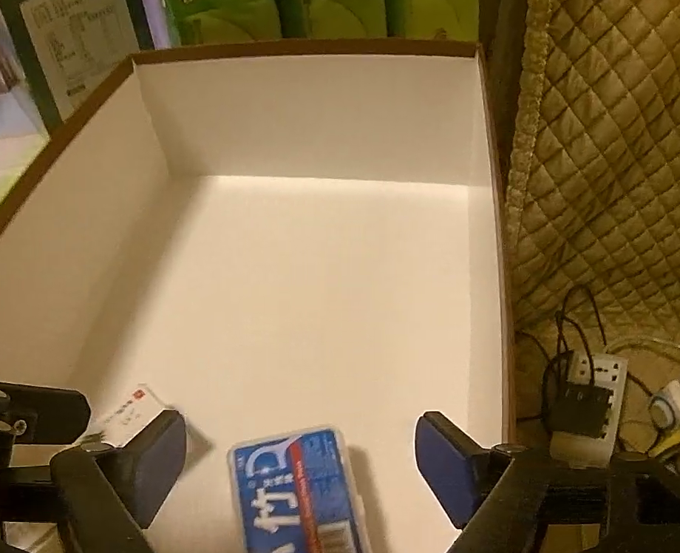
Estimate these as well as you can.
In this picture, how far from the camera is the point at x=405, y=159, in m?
0.396 m
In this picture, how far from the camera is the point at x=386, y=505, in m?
0.254 m
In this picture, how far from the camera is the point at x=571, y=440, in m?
0.565 m
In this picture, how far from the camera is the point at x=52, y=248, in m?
0.293 m
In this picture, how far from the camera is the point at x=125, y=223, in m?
0.375 m
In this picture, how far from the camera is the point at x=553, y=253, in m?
0.606 m
